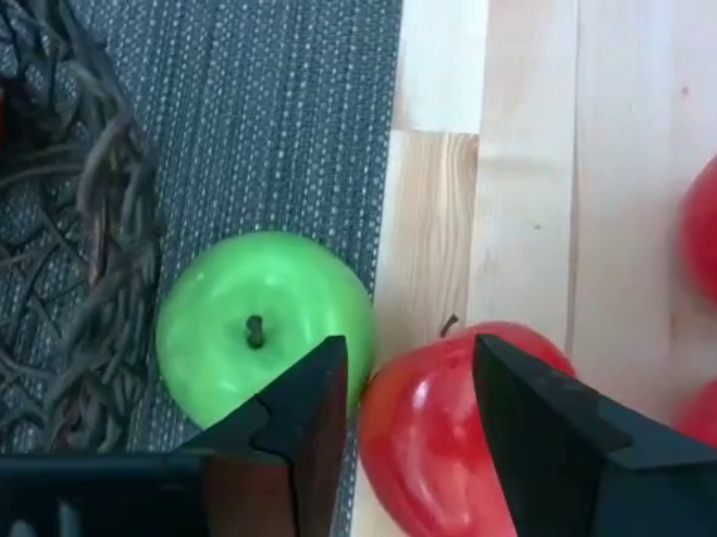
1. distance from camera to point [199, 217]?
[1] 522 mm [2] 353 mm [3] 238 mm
3
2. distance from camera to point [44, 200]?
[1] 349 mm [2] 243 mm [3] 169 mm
2
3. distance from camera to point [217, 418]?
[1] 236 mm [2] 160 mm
2
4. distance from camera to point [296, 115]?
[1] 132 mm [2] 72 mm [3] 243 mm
3
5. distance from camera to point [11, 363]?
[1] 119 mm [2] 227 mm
2
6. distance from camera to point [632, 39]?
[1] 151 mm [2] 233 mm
2
